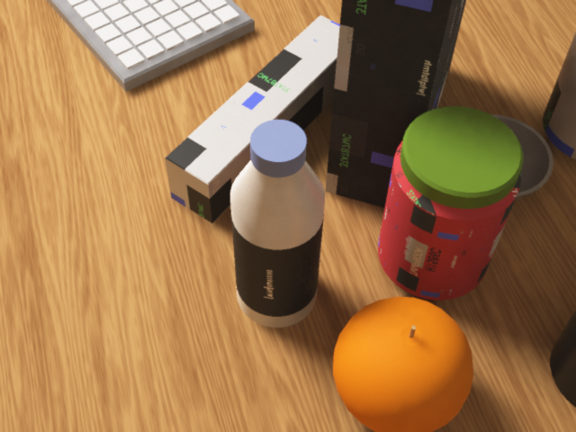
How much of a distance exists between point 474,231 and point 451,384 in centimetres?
9.4

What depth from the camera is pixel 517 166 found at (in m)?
0.471

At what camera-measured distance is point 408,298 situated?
1.576ft

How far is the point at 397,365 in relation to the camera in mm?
444

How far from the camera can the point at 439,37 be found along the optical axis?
460mm

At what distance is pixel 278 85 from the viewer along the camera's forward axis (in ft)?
1.990

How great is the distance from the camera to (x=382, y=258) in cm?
55.5

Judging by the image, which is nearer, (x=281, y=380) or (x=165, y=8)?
(x=281, y=380)

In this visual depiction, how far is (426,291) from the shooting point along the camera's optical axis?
0.540 metres

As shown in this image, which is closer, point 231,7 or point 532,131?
point 532,131

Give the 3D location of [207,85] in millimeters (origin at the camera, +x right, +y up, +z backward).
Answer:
(-67, 109, -672)

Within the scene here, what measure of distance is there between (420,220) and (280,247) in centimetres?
8.9

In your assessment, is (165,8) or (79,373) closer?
(79,373)

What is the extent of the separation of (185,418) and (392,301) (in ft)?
0.486

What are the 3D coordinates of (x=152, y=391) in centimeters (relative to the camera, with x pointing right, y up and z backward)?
(-8.6, -11.1, -51.2)

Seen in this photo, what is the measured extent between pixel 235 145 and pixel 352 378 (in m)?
0.196

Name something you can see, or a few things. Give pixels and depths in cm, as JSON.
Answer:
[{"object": "box", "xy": [261, 100], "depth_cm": 59.7}, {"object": "jar", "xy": [448, 201], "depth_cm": 46.5}]

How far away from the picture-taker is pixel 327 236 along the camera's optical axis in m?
0.584
